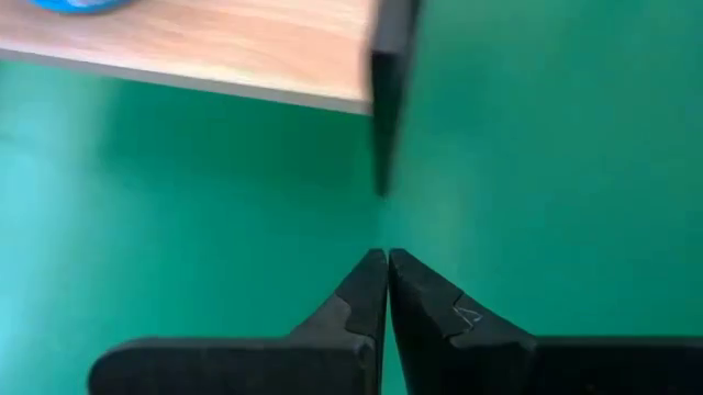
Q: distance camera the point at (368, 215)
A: Around 11.1 in.
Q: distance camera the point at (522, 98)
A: Around 11.8 in.
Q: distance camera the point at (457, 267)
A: Around 10.6 in.
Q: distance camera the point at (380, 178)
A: Around 10.0 in.
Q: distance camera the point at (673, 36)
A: Around 11.9 in.
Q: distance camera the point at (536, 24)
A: Around 12.3 in.
